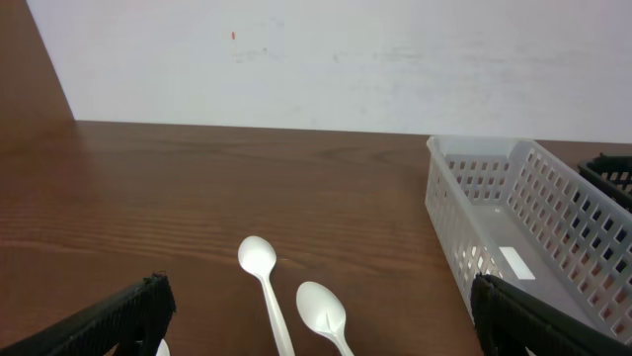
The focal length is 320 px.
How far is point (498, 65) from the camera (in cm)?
52.7
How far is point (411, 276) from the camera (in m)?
0.32
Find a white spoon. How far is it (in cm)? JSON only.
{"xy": [321, 310], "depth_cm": 27.7}
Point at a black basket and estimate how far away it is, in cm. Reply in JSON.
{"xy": [606, 171], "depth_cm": 34.1}
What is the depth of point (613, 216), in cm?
25.1
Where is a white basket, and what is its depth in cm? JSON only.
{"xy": [510, 199], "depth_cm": 40.1}
